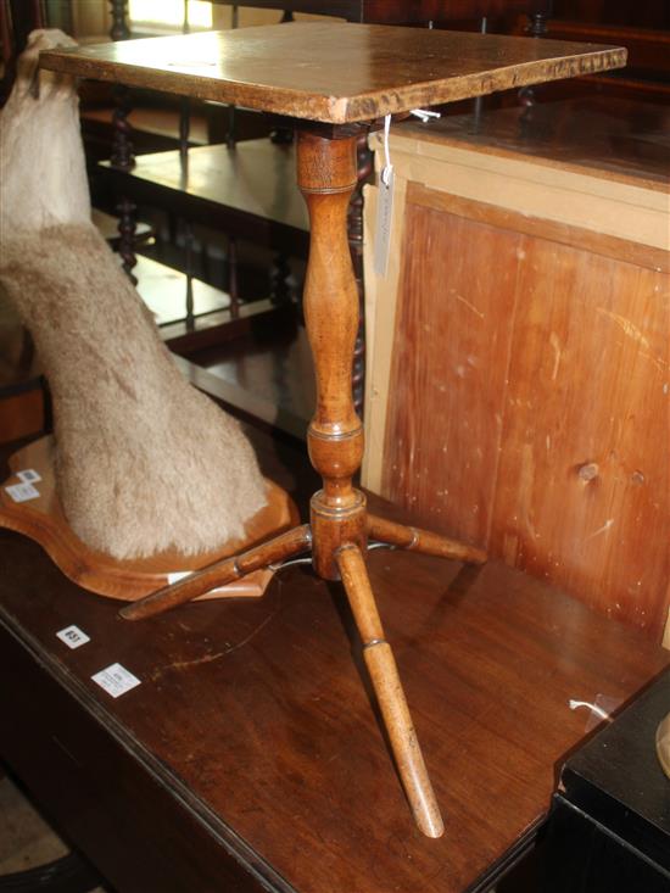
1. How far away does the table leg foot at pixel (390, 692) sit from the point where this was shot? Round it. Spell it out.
one hundred twenty-nine centimetres
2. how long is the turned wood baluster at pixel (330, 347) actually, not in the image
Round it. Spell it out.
thirty-eight centimetres
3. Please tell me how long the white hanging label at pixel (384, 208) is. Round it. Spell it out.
fifteen centimetres
